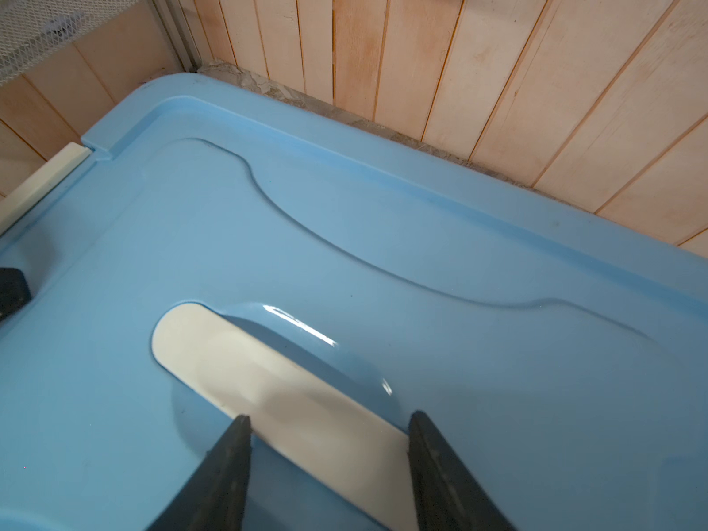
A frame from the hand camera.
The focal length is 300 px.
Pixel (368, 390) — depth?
I'd estimate 4.1 inches.
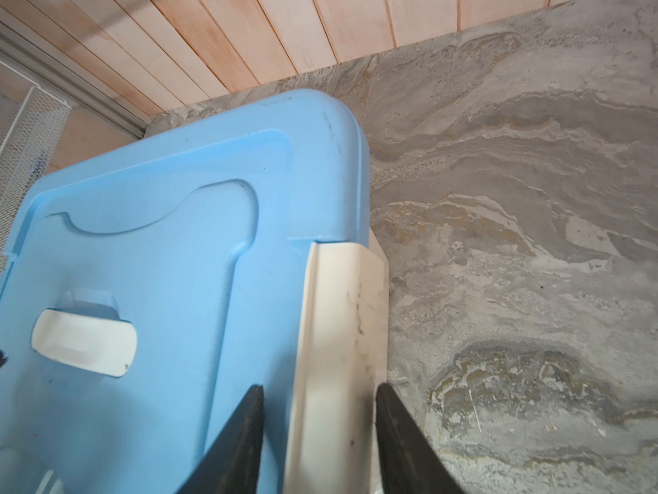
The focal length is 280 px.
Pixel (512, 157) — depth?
I'd estimate 9.8 inches.
